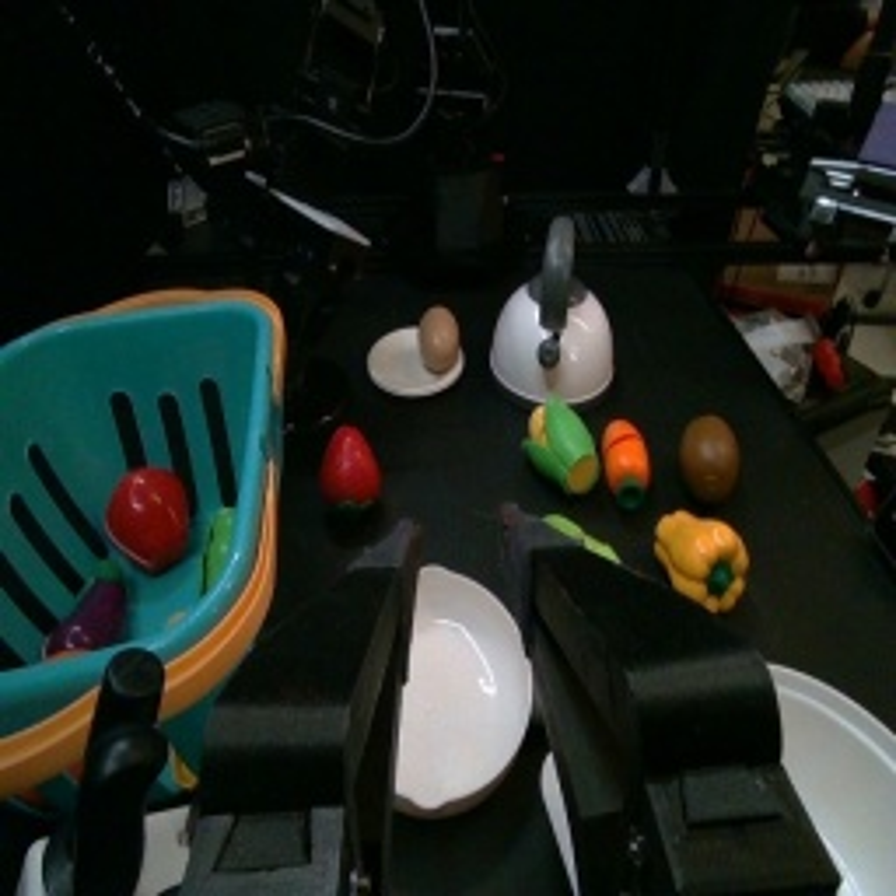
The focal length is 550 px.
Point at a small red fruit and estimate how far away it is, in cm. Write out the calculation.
Position in the image: (351, 470)
Edges: (323, 465), (376, 465)
Apparent size = 376 − 323 = 53 px
True size ≈ 3.9 cm
Depth = focal length × true size ÷ apparent size = 550 × 3.9 ÷ 53 = 40.5 cm
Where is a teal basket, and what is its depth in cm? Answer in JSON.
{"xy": [187, 383], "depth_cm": 39.3}
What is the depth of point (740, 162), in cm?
85.2
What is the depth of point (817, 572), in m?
0.396
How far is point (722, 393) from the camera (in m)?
0.534
